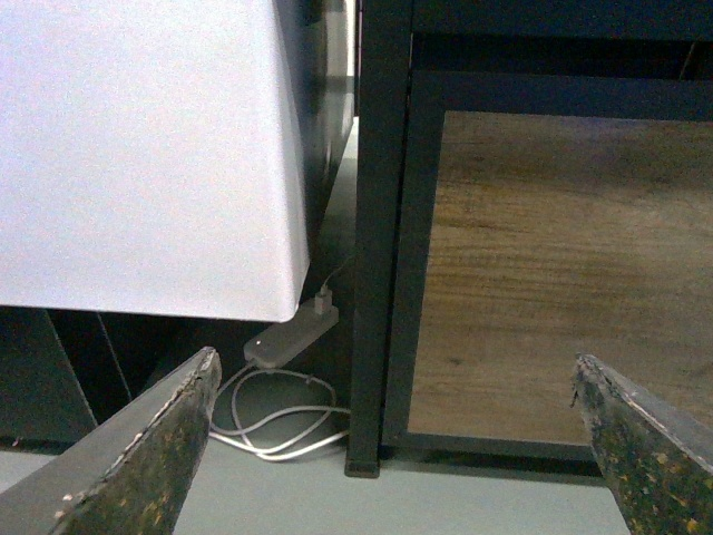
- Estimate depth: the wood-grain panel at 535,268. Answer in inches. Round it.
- 17 in
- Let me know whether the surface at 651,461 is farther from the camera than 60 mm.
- Yes
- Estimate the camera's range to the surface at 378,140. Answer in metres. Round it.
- 0.36 m
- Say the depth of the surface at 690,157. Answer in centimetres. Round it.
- 36 cm
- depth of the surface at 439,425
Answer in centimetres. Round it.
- 56 cm
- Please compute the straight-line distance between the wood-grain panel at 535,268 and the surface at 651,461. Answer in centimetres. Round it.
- 37 cm
